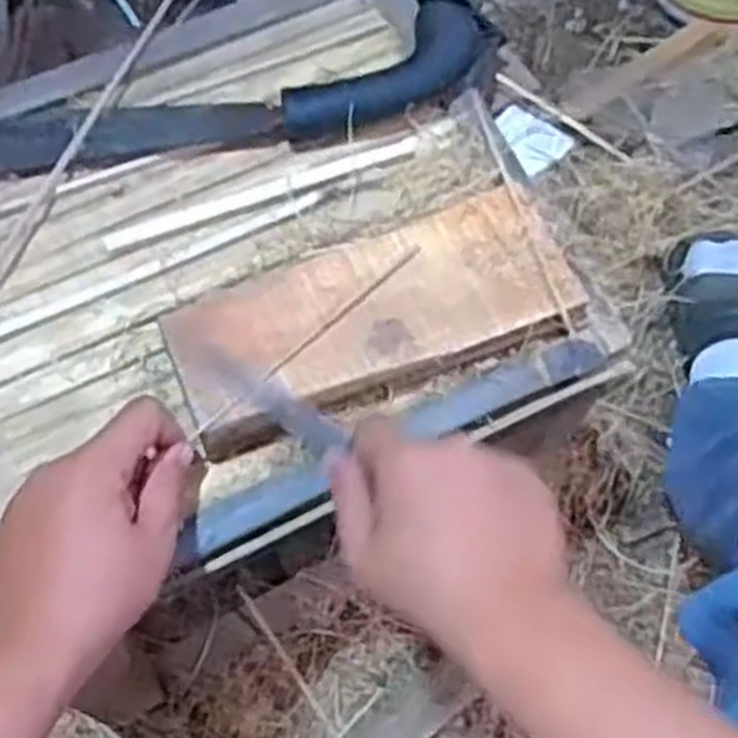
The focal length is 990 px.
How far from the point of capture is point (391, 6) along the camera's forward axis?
2.271 ft

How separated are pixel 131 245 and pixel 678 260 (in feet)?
1.893

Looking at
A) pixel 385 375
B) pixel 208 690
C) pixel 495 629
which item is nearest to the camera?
pixel 495 629

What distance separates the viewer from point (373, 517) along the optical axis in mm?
473

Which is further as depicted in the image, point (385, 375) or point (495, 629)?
point (385, 375)

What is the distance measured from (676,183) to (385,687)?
55.2 centimetres

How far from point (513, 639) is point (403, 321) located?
19.9cm

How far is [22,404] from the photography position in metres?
0.559

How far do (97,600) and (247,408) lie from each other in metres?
0.141

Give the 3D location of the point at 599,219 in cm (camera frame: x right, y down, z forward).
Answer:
(21.8, -14.2, 94.8)

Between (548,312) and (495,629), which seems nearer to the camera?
(495,629)

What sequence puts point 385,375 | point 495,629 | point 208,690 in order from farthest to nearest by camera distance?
1. point 208,690
2. point 385,375
3. point 495,629

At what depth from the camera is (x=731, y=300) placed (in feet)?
3.008

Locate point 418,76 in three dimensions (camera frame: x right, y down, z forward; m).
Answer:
(0.031, -0.185, 0.632)

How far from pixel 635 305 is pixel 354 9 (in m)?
0.421

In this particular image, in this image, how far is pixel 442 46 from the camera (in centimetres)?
63.3

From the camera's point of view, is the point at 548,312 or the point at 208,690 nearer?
the point at 548,312

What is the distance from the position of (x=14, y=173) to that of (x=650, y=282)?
60.3 centimetres

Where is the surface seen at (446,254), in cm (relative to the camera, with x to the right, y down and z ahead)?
(4.5, -6.6, 57.5)

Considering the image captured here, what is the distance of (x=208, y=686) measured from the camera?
0.774 m

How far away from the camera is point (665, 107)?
1.062 m

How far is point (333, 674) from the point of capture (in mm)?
796

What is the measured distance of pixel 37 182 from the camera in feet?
2.006
